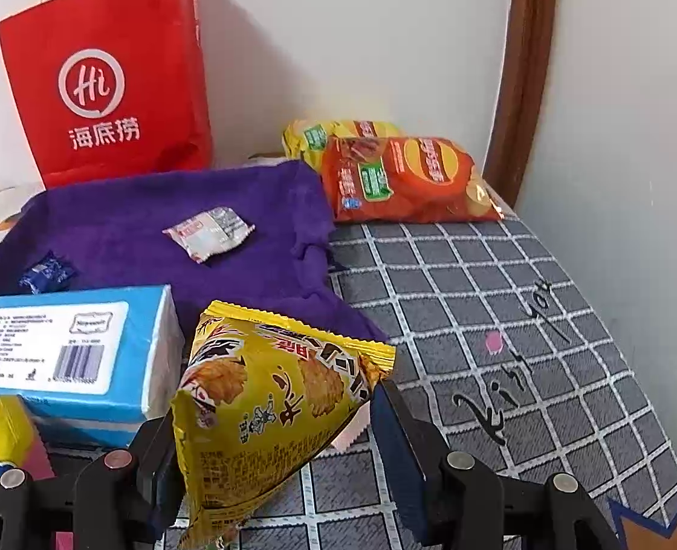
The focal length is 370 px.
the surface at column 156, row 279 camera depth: 289 millimetres
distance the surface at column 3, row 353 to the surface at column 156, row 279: 150 millimetres
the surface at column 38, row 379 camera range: 147 millimetres
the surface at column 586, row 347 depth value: 269 millimetres
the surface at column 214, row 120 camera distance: 477 millimetres
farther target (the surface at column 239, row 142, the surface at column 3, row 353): the surface at column 239, row 142
